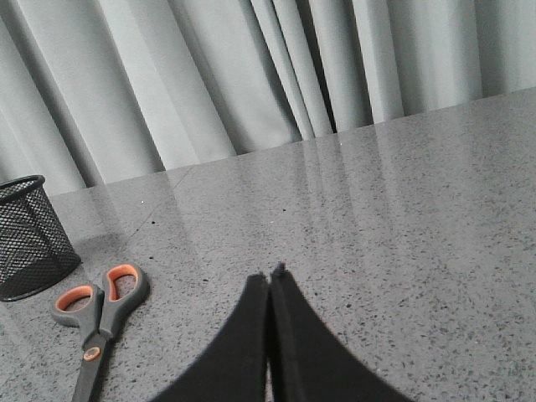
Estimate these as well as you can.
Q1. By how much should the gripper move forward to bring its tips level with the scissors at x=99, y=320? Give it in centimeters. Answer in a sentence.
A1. The axial distance from the jaws to the scissors at x=99, y=320 is 16.1 centimeters.

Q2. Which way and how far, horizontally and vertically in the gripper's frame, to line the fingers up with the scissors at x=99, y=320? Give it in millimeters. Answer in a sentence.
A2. The in-plane displacement from the gripper axis to the scissors at x=99, y=320 amounts to 128 millimeters left and 129 millimeters down.

